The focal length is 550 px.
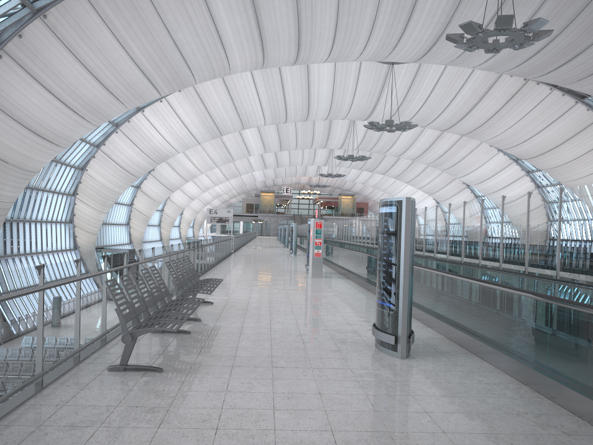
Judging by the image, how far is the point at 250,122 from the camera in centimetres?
4804

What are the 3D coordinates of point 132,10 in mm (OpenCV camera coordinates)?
(-7292, -9414, 24458)

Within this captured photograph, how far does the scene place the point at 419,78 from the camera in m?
43.1

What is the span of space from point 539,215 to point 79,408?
714cm

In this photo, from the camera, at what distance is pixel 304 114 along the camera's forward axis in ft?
158

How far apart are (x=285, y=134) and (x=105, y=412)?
5999 centimetres

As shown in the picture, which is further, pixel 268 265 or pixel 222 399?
pixel 268 265

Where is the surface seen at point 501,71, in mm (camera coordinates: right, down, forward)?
(12919, -9478, 34767)

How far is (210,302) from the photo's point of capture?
10458 mm

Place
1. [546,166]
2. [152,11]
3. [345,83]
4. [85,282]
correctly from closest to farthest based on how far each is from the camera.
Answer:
[85,282] → [152,11] → [345,83] → [546,166]

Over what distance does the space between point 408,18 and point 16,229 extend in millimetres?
27040

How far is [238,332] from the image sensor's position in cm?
769

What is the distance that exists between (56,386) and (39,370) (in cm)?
21

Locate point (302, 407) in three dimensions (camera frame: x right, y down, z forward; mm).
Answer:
(48, 1515, 4510)

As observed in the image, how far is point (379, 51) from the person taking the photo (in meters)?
31.8

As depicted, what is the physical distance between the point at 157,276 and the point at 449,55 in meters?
28.9

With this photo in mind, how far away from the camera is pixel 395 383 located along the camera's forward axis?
5.35 metres

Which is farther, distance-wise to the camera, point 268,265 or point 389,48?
point 389,48

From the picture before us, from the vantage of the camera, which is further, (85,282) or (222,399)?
(85,282)

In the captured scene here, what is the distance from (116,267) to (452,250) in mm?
8006

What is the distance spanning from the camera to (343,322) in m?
8.80

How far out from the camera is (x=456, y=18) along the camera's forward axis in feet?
91.1

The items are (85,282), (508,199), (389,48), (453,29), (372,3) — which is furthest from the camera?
(389,48)
